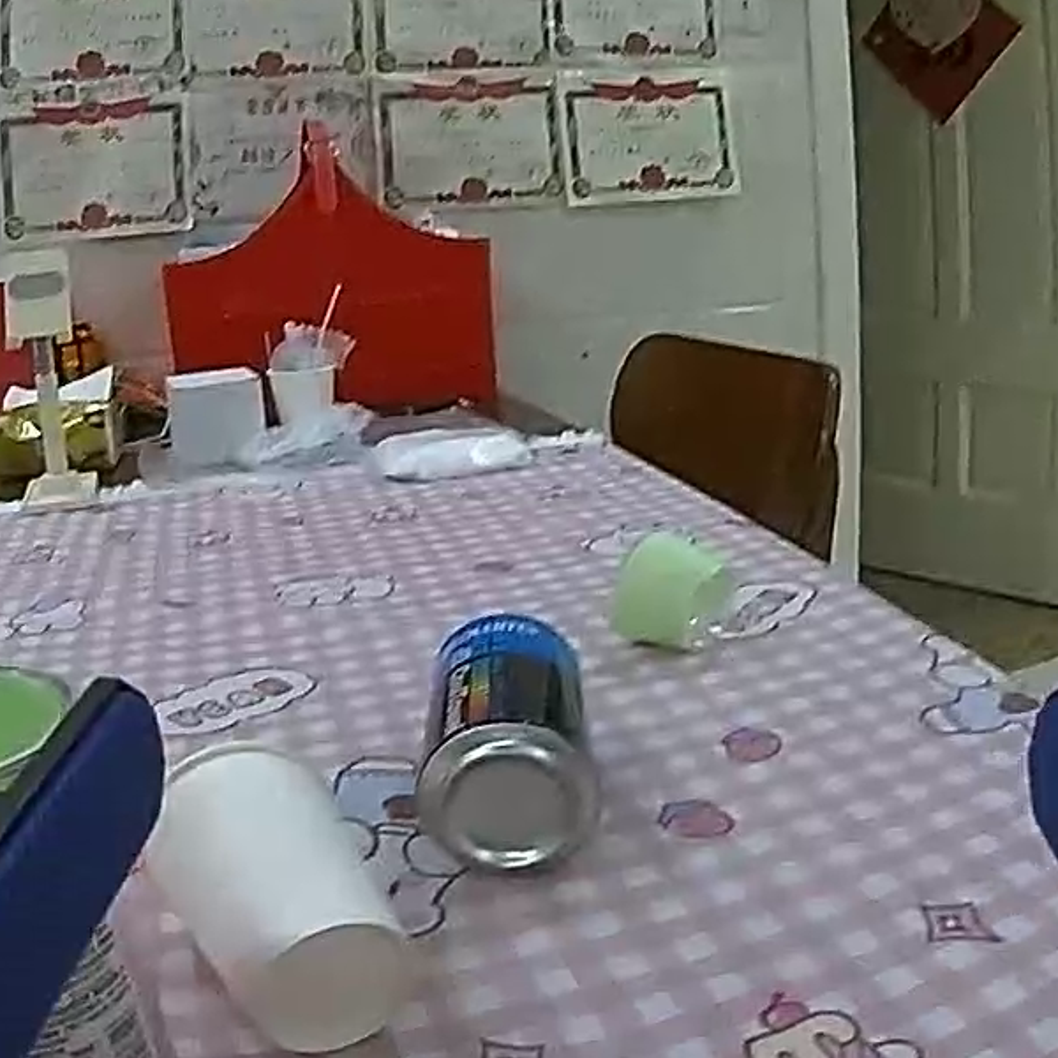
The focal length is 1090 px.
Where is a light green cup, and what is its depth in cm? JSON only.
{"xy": [670, 588], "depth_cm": 55.2}
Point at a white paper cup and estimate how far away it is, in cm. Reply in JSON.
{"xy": [249, 859], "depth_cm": 28.8}
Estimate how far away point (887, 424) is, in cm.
268.1
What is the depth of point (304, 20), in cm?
144.3
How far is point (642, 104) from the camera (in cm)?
162.8
